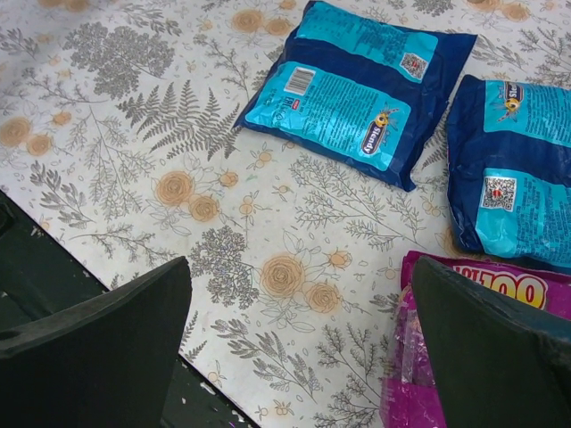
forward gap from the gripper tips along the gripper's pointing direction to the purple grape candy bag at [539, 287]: 0.057 m
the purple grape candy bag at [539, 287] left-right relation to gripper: Right
